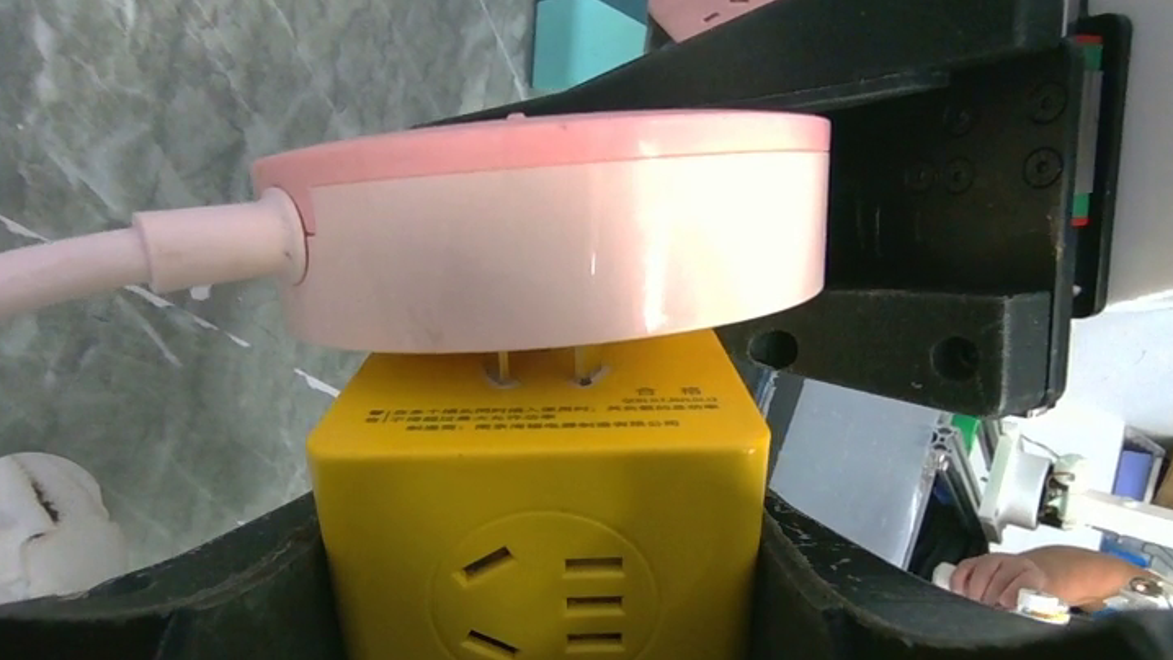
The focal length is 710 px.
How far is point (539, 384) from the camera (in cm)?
10.8
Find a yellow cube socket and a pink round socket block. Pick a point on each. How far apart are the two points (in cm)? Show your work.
Yellow cube socket: pixel (543, 477), depth ≈ 9.1 cm
Pink round socket block: pixel (580, 229), depth ≈ 8.7 cm
Gap in the image plane ≈ 3.2 cm
Depth gap = 9.1 − 8.7 = 0.4 cm
Total distance = √(gap in the image plane² + depth gap²) = √(3.2² + 0.4²) = 3.2 cm
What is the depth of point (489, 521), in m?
0.10
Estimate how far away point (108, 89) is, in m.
0.17
